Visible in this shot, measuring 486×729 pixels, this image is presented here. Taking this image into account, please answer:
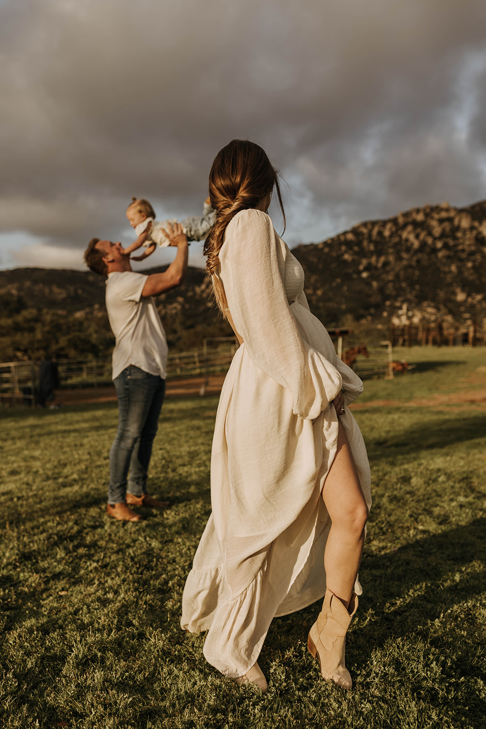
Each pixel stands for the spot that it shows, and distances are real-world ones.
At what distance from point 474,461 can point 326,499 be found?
14.2 ft

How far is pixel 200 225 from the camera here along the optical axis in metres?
2.84

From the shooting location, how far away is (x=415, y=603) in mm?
2219

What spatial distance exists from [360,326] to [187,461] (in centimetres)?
4192

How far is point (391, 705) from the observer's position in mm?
1522

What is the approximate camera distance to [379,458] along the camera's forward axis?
17.7ft

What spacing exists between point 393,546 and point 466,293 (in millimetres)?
84208

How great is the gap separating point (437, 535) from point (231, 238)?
2.73 m

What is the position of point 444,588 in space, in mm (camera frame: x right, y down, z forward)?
(1091, 1213, 2355)

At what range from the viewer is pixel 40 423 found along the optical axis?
32.9 feet

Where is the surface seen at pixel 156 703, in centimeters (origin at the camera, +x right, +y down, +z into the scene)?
(-31, 122, 157)

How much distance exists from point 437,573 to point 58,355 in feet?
94.5

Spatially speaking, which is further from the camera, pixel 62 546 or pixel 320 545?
pixel 62 546

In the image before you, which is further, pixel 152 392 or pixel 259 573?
pixel 152 392

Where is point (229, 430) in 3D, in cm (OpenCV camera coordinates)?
(-5, 24, 158)

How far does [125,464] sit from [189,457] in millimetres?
2520

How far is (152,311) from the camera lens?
335 centimetres

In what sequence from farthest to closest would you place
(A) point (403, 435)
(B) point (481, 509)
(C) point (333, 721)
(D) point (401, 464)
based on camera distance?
1. (A) point (403, 435)
2. (D) point (401, 464)
3. (B) point (481, 509)
4. (C) point (333, 721)

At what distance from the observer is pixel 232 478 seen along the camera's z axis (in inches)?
61.5

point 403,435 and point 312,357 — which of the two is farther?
point 403,435

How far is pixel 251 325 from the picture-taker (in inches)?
56.6

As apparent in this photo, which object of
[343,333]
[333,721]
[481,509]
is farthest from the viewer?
[343,333]

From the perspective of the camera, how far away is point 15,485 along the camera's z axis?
15.7 feet
